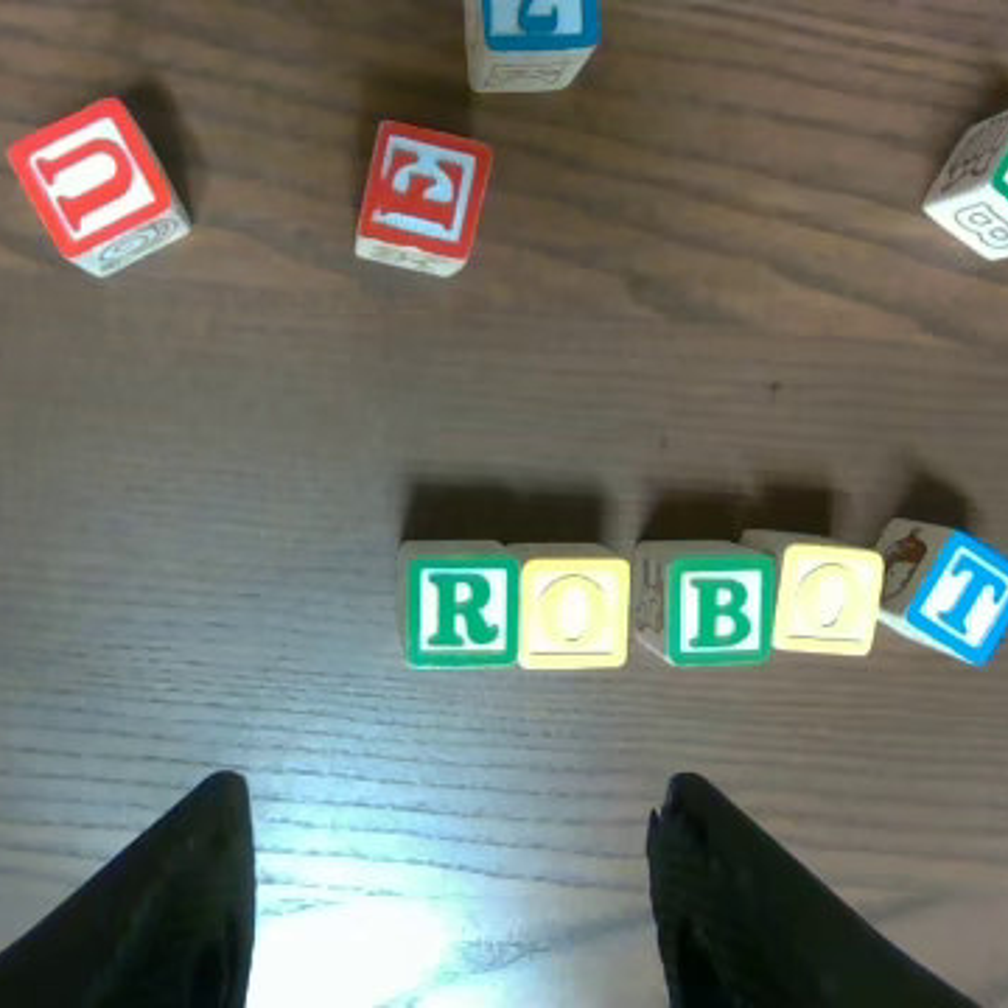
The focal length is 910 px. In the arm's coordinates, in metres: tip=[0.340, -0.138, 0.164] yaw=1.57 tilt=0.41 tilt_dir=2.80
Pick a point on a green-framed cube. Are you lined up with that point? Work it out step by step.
Green-framed cube: at (460, 575)
Spot straight below the gripper: (358, 577)
Error right in the image ~ 0.025 m
Error up in the image ~ 0.005 m
Image right, in the arm's axes = (cos(yaw), sin(yaw)) = (cos(1.57), sin(1.57)) = (0.001, 1.000)
Image up, in the arm's axes = (-sin(yaw), cos(yaw)) = (-1.000, 0.001)
Move = error right * image right + error up * image up = 0.025 * (0.001, 1.000) + 0.005 * (-1.000, 0.001) = (-0.005, 0.025) m
New position = tip + move = (0.340, -0.138) + (-0.005, 0.025) = (0.335, -0.113) m
Length of the move = sqrt((-0.005)**2 + 0.025**2) = 0.025 m
Lined up (within 0.02 m)? 0.025 >= 0.02, so no
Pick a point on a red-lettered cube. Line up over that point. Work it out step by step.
Red-lettered cube: at (88, 166)
Spot straight below the gripper: (358, 577)
Error right in the image ~ -0.067 m
Error up in the image ~ 0.106 m
Image right, in the arm's axes = (cos(yaw), sin(yaw)) = (cos(1.57), sin(1.57)) = (0.001, 1.000)
Image up, in the arm's axes = (-sin(yaw), cos(yaw)) = (-1.000, 0.001)
Move = error right * image right + error up * image up = -0.067 * (0.001, 1.000) + 0.106 * (-1.000, 0.001) = (-0.106, -0.067) m
New position = tip + move = (0.340, -0.138) + (-0.106, -0.067) = (0.234, -0.205) m
Length of the move = sqrt((-0.106)**2 + (-0.067)**2) = 0.125 m
Lined up to begin with (within 0.02 m)? 0.125 >= 0.02, so no
